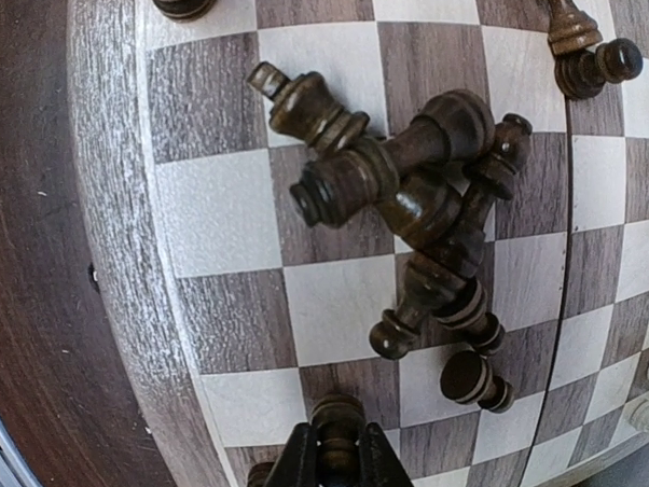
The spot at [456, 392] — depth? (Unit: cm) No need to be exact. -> Looks like 9 centimetres.
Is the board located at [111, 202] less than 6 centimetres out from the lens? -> No
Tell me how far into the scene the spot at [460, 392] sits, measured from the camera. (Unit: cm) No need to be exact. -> Depth: 9 centimetres.
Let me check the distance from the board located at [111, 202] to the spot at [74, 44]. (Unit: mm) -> Roughly 47 millimetres.
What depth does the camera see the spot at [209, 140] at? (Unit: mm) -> About 85 millimetres from the camera.
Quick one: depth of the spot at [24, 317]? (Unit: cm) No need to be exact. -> Maybe 12 centimetres.
